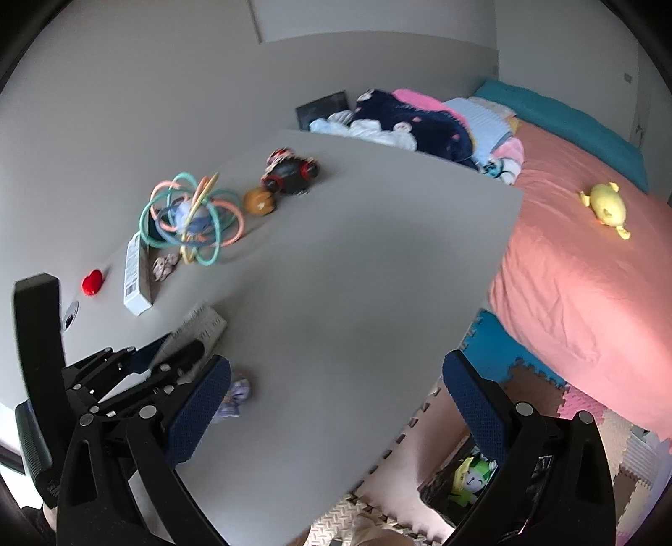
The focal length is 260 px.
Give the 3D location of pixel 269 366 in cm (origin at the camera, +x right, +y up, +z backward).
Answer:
(-5.0, -6.2, -18.5)

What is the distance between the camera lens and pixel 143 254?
0.922 feet

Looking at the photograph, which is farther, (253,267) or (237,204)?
(237,204)

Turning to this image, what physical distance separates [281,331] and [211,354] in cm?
6.6

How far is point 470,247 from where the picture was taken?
220 mm

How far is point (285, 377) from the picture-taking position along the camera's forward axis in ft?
0.582

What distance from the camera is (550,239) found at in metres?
0.533

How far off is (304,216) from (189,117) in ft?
1.054

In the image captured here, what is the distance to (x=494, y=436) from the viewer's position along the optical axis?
0.061 m

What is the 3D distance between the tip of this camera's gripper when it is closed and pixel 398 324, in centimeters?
7.5

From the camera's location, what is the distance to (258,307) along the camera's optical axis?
21.9 cm

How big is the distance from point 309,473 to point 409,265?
18.1cm

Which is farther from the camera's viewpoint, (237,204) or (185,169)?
(185,169)

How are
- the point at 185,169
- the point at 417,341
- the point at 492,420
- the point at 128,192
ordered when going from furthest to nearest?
the point at 185,169 > the point at 128,192 > the point at 417,341 > the point at 492,420

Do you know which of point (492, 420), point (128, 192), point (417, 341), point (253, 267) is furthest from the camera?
point (128, 192)

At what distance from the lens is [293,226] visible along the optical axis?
27.6cm

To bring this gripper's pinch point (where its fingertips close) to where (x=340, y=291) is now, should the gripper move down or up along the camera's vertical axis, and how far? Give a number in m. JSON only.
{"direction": "up", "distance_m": 0.030}

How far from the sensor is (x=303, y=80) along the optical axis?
17.85 inches

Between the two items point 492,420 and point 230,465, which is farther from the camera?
point 230,465

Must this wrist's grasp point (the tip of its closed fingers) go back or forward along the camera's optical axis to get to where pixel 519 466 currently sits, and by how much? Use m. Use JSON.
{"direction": "back", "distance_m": 0.089}

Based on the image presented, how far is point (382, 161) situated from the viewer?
0.333 meters

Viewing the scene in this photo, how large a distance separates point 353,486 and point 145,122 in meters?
0.539

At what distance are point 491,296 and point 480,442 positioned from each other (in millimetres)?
815

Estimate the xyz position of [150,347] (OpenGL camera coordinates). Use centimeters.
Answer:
(-14.7, -5.1, -16.3)

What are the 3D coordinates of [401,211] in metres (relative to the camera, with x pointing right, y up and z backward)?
(0.071, 0.076, -0.262)

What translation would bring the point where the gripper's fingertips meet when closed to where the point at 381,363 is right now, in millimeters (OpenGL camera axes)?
(31, -19, -43)

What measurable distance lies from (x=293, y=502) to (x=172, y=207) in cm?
28.7
